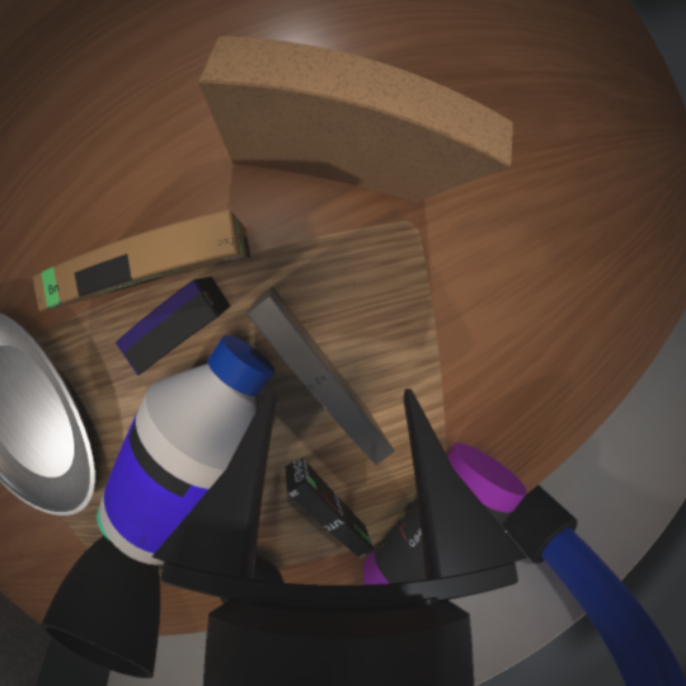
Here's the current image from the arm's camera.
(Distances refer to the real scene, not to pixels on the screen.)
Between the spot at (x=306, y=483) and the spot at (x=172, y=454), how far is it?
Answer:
roughly 8.6 centimetres
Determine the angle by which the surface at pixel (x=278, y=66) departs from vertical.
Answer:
roughly 90 degrees
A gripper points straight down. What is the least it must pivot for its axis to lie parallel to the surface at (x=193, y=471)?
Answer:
roughly 82 degrees
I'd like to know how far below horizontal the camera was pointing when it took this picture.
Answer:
roughly 72 degrees
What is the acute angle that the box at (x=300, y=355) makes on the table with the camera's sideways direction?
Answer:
roughly 55 degrees
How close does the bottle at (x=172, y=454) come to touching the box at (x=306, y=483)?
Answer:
roughly 3.1 centimetres
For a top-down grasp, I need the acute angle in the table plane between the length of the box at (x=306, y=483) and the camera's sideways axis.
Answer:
roughly 60 degrees
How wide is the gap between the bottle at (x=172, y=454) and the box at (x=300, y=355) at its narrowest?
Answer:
roughly 1.0 centimetres
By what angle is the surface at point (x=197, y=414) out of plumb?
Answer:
roughly 52 degrees
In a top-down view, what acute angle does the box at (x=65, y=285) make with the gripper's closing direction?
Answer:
roughly 8 degrees
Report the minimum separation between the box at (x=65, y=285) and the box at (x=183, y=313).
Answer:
roughly 0.6 centimetres
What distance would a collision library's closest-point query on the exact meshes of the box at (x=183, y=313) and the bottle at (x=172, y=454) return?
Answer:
roughly 0.8 centimetres
